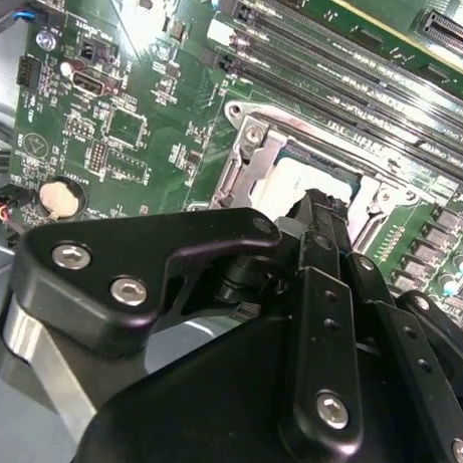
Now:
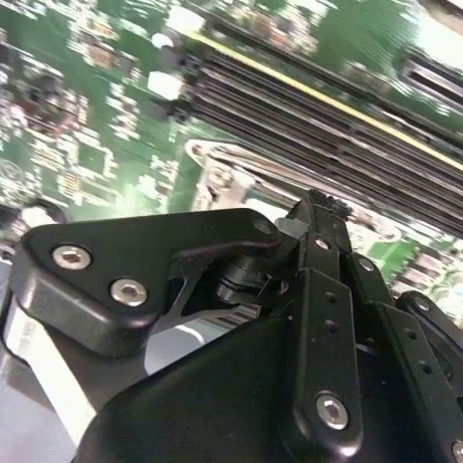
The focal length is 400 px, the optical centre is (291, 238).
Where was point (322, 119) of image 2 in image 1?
[354, 75]
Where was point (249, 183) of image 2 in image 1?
[282, 142]
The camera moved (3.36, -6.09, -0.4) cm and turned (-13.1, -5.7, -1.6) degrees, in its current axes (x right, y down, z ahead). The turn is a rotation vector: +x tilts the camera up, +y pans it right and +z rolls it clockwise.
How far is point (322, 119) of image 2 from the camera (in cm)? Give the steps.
In image 1: (354, 75)
Lens distortion: small
Without the rotation = (354, 75) rotated by (13.1, 5.7, 1.6) degrees = (414, -48)
Parallax in y = -48 - 119 = -167 px
Pixels from centre = -48 - 238 = -286 px
Depth = (focal length * move down - pixels from centre * move ahead) / parallax = (400 * (-6.09) - (-286) * (-0.4)) / (-167) = (-2436 - 114.4) / (-167) = -2550.4 / (-167) = 15.3 cm
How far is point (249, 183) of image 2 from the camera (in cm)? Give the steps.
In image 1: (282, 142)
Lens distortion: small
Without the rotation = (282, 142) rotated by (13.1, 5.7, 1.6) degrees = (327, 38)
Parallax in y = 38 - 183 = -145 px
Pixels from centre = 38 - 238 = -200 px
Depth = (focal length * move down - pixels from centre * move ahead) / parallax = (400 * (-6.09) - (-200) * (-0.4)) / (-145) = (-2436 - 80) / (-145) = -2516 / (-145) = 17.4 cm
